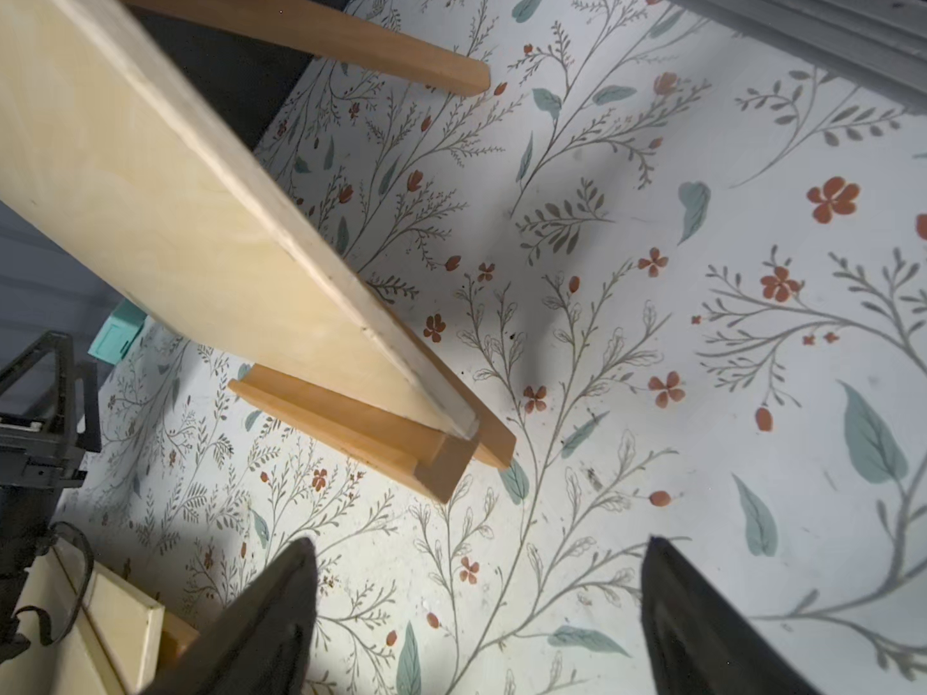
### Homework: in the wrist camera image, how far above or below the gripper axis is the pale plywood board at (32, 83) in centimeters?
I'd say 8.9 cm up.

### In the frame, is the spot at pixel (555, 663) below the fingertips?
Yes.

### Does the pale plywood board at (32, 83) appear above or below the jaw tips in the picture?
The pale plywood board at (32, 83) appears above the jaw tips in the picture.

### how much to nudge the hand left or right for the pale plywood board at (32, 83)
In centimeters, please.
10.8 cm to the left to line up with the pale plywood board at (32, 83).

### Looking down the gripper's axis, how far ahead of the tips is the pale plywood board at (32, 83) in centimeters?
5.1 cm ahead.

